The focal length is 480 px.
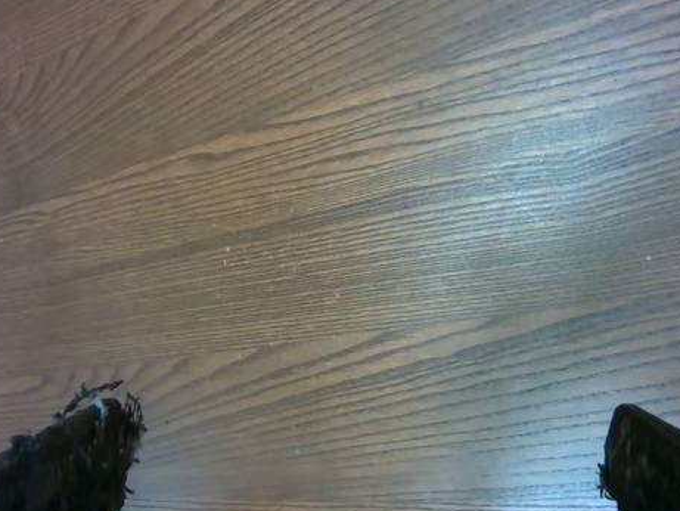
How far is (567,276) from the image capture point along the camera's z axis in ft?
0.899

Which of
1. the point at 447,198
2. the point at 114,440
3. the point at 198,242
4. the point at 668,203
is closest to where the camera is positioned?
the point at 114,440

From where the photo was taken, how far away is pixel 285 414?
0.368 metres

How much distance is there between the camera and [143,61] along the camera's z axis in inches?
15.80

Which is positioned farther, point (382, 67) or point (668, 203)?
point (382, 67)

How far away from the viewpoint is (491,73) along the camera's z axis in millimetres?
284

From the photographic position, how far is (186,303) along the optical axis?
0.400 m

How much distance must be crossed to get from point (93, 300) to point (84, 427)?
1.335ft

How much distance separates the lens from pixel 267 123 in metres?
0.355

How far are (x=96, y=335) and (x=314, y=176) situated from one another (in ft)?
0.861

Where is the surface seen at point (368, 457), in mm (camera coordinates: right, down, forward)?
(20, 143, 340)

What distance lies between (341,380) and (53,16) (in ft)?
1.339

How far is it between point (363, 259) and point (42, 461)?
266mm

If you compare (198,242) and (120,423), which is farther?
(198,242)

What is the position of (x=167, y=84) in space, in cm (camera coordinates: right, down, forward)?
(-13.7, -13.7, 39.3)

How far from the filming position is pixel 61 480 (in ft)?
0.245

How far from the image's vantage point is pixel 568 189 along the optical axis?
27.0 centimetres

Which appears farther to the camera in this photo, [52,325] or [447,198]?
[52,325]

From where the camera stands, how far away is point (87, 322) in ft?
1.484

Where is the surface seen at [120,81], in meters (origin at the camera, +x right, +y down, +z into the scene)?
(-0.184, -0.146, 0.414)

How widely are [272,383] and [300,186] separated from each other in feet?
0.492

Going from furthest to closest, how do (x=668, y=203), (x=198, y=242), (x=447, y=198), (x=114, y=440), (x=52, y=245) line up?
(x=52, y=245) → (x=198, y=242) → (x=447, y=198) → (x=668, y=203) → (x=114, y=440)

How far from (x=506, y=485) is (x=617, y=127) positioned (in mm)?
228
